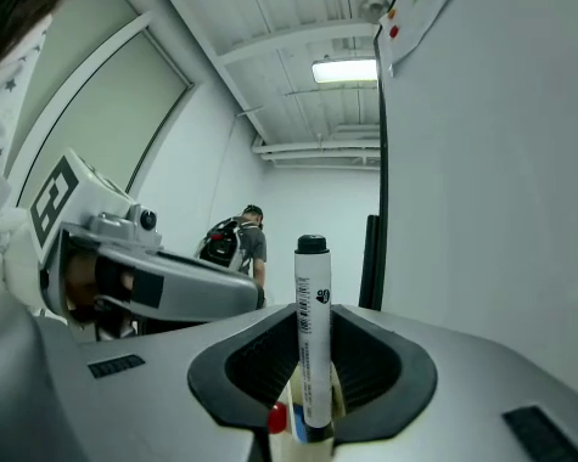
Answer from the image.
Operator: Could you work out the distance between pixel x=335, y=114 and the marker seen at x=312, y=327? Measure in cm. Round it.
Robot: Around 237cm, point to point.
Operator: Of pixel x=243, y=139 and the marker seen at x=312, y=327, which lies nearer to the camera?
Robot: It's the marker seen at x=312, y=327.
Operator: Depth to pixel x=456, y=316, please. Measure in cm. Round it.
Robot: Somewhere near 9cm.
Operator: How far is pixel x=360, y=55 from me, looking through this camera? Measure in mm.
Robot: About 1137mm from the camera.
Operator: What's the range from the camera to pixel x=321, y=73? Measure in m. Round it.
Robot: It's about 1.18m away.
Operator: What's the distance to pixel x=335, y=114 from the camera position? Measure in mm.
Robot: Pixel x=335, y=114 sits about 1893mm away.
